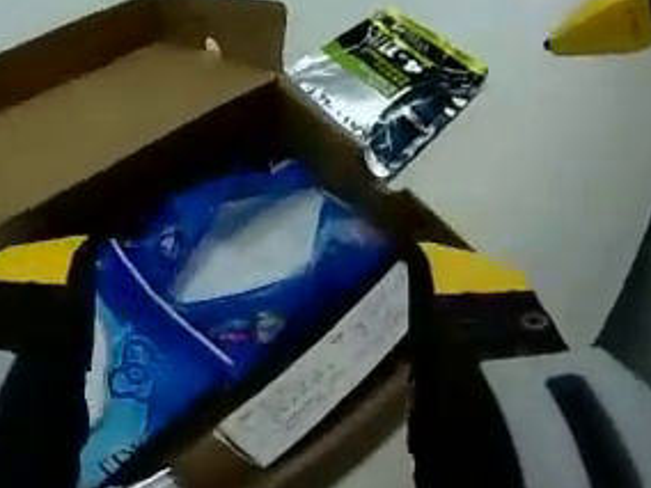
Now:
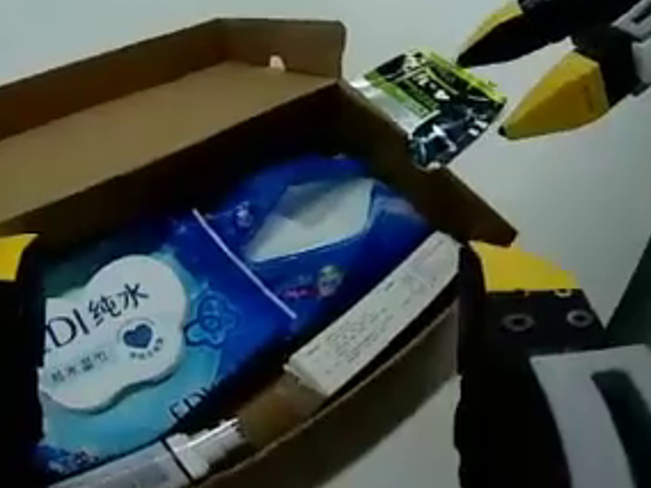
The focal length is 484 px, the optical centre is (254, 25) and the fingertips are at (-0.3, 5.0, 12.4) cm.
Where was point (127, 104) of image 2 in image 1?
[53, 100]
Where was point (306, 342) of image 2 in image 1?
[240, 402]
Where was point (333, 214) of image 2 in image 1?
[276, 231]
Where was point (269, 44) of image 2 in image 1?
[204, 24]
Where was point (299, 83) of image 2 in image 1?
[234, 78]
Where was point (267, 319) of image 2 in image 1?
[199, 367]
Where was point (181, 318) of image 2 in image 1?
[105, 364]
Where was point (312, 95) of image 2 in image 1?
[249, 94]
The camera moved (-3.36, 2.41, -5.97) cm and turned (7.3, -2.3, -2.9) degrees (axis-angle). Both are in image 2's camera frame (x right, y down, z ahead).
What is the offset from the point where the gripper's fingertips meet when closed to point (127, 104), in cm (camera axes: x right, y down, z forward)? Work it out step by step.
Same point in image 1: (53, 100)
Lens distortion: too large to triangulate
Estimated depth ≈ 36.6 cm
Right of the camera ≈ -10.0 cm
Down from the camera ≈ 6.1 cm
Offset = (right, down, depth) − fingertips = (-10.0, 6.1, 36.6) − (-0.3, 5.0, 12.4) = (-9.7, 1.1, 24.2) cm
Would closing now pinch that exact spot? no
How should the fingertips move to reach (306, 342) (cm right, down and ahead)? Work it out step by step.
Same point in image 1: (240, 402)
Lens distortion: too large to triangulate
Estimated depth ≈ 22.0 cm
Right of the camera ≈ 2.8 cm
Down from the camera ≈ 17.1 cm
Offset = (right, down, depth) − fingertips = (2.8, 17.1, 22.0) − (-0.3, 5.0, 12.4) = (3.1, 12.1, 9.6) cm
Would closing now pinch that exact spot? no
